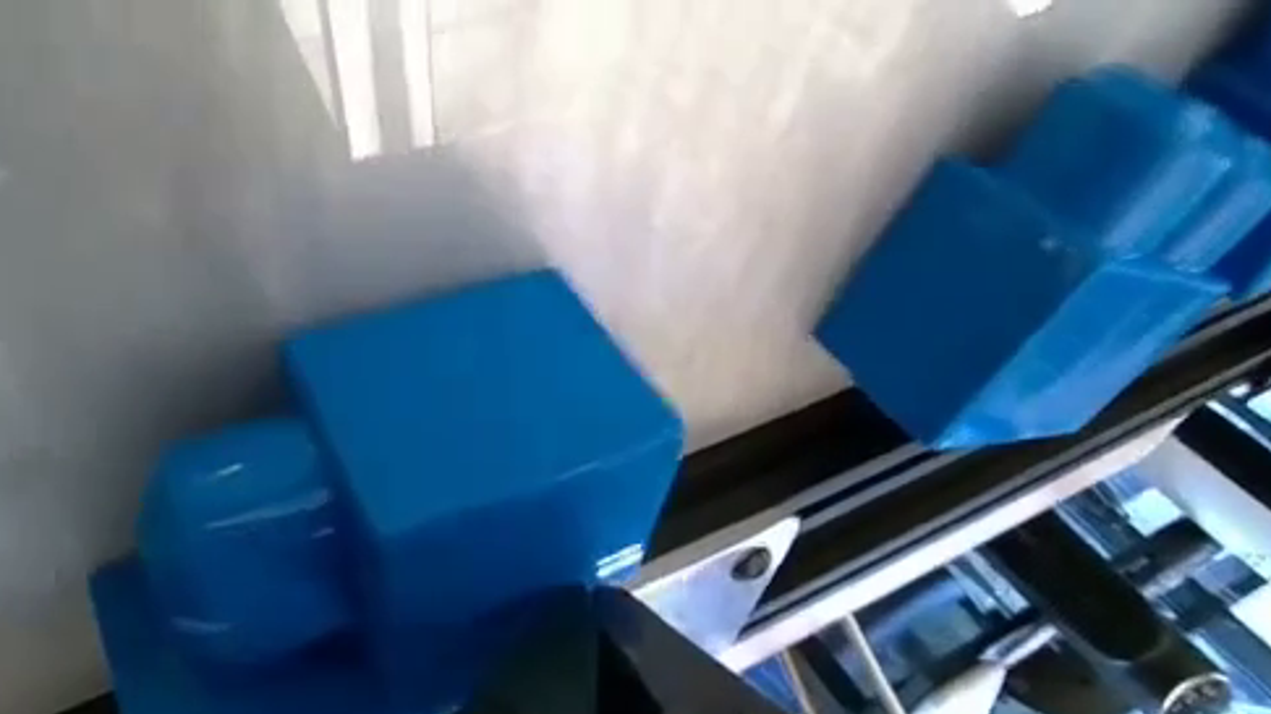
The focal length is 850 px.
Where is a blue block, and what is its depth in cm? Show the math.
Position in the image: (500, 432)
Endpoints: (343, 504), (661, 399)
Span in the image = sqrt((661 - 343)**2 + (504 - 399)**2) = 335 px
Actual span ~ 3.8 cm
Distance = focal length * actual span / span in the image = 850 * 3.8 / 335 = 9.6 cm
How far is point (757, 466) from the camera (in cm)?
17.5
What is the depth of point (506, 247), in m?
0.105
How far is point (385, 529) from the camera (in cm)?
8.5
